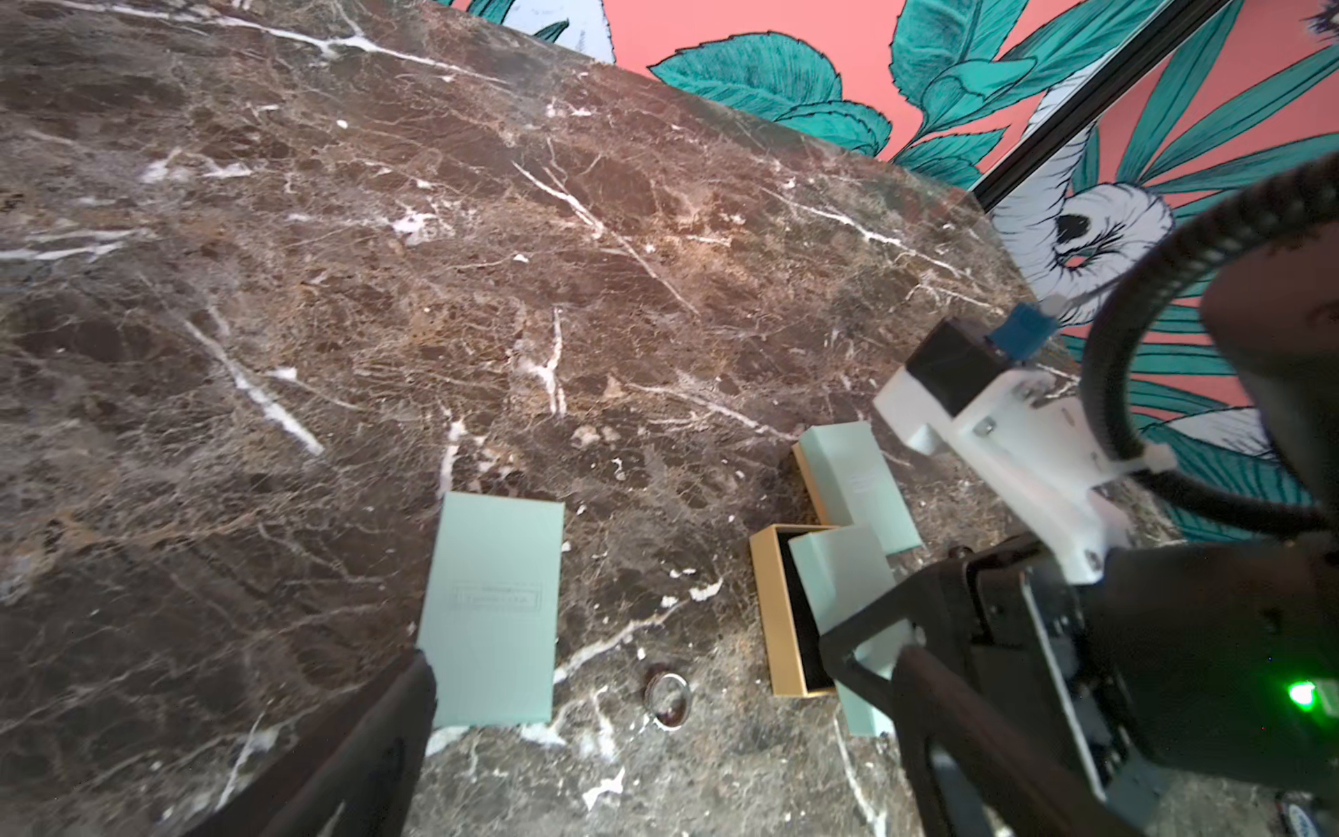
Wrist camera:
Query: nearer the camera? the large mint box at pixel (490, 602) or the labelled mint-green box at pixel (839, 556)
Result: I'd say the large mint box.
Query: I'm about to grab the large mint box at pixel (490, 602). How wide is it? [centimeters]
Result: It measures about 5.0cm.
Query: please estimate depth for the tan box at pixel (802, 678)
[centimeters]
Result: Around 22.9cm.
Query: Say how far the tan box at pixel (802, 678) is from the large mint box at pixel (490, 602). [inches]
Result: About 6.0in apart.
